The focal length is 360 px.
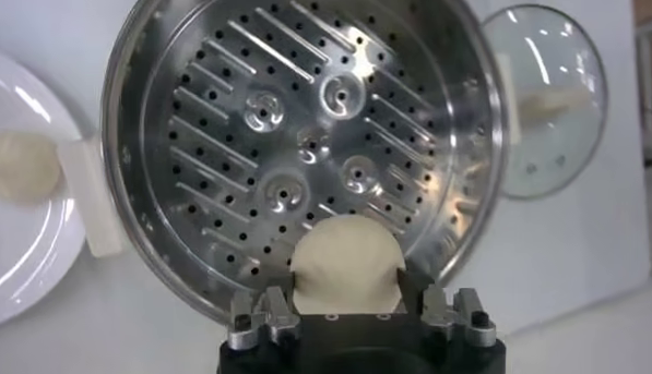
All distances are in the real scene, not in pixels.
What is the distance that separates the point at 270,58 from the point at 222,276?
194 millimetres

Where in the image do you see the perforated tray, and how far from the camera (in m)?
(233,122), 0.310 m

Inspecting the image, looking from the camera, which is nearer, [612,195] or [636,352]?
[636,352]

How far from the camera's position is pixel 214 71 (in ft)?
0.99

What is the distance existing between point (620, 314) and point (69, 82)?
845mm

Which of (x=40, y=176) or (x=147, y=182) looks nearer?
(x=147, y=182)

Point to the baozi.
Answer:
[346, 267]

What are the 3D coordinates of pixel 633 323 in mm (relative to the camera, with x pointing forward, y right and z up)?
(535, 476, -211)

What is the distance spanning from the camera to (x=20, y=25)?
39.7 centimetres

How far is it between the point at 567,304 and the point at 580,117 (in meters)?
0.31

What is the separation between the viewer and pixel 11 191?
37.1cm

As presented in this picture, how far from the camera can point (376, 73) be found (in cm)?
33.4

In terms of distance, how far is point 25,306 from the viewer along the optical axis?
1.294 ft

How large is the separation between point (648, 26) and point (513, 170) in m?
1.35

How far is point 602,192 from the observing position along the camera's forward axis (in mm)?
590

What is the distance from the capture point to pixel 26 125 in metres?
0.40

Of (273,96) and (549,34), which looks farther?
(549,34)

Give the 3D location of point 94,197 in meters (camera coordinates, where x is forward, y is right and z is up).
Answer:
(0.244, -0.156, -0.007)

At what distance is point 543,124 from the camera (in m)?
0.53
